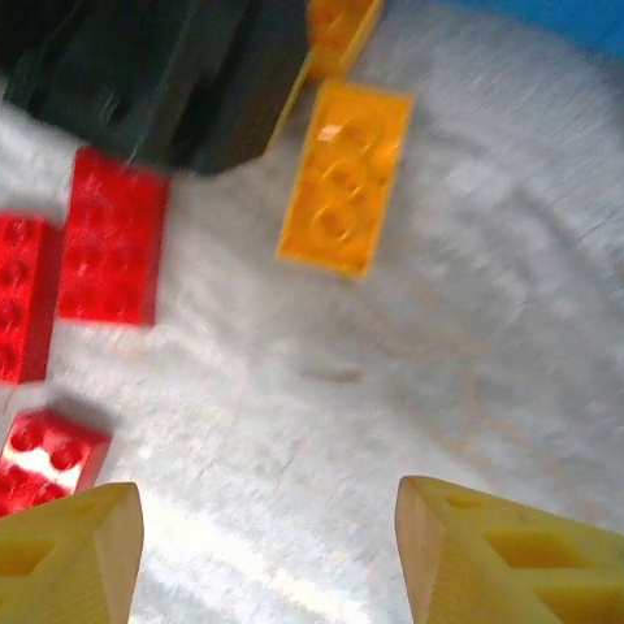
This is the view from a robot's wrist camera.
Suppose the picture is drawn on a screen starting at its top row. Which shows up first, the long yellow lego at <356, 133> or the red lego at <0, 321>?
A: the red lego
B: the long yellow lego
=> B
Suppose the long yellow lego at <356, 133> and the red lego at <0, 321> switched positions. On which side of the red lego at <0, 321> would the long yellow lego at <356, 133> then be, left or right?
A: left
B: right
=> A
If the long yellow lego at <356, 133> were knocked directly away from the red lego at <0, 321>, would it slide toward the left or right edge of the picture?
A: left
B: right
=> B
